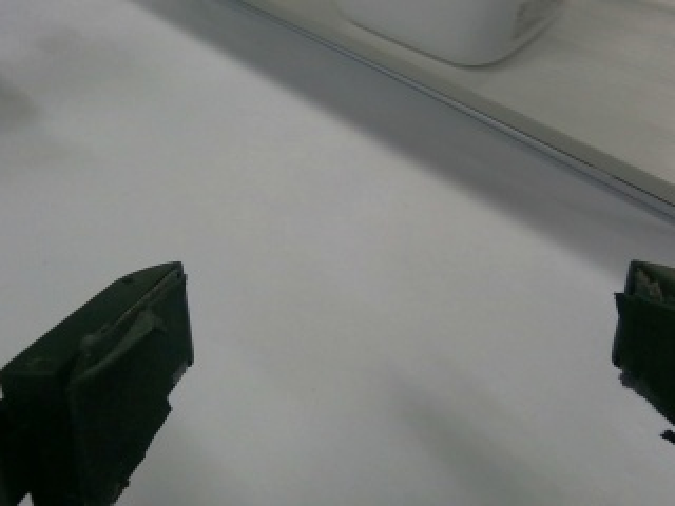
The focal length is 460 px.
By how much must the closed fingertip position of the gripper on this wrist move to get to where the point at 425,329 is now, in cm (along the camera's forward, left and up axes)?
(6.2, -1.9, -2.1)

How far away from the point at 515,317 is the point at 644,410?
0.05 meters

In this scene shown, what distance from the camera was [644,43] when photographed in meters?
0.23

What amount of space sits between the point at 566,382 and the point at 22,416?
155 mm

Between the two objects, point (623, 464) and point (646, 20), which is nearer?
point (623, 464)

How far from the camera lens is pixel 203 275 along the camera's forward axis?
0.20m

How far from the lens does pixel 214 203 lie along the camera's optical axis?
0.22m

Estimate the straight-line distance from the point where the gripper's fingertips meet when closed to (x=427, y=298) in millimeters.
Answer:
73

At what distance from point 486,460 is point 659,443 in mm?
56

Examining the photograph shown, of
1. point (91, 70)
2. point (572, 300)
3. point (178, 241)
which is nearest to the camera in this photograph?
point (572, 300)

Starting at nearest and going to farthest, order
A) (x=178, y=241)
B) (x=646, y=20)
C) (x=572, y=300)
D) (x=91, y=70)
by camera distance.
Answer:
(x=572, y=300) < (x=178, y=241) < (x=646, y=20) < (x=91, y=70)

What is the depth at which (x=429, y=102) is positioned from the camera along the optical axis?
245mm

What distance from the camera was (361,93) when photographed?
25.7cm

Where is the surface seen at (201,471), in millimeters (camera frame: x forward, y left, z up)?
(156, 46, -74)

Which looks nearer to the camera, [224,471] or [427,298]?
[224,471]

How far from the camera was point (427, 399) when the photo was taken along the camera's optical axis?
0.521 ft

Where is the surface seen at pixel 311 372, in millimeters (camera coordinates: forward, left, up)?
(170, 10, -44)

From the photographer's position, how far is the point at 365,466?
15.0cm

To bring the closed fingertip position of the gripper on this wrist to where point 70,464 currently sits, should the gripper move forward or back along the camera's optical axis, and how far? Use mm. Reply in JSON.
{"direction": "back", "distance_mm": 49}

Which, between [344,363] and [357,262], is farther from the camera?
[357,262]

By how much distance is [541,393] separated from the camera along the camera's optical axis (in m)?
0.15

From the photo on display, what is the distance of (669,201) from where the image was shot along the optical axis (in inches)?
7.21

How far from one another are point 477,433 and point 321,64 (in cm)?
22.3

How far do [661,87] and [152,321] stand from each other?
0.813 feet

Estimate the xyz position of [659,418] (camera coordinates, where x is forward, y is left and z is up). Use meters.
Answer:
(0.145, -0.107, -0.055)

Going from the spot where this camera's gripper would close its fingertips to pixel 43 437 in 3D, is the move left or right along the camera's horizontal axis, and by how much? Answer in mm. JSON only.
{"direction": "left", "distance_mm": 54}

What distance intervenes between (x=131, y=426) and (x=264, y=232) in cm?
14.1
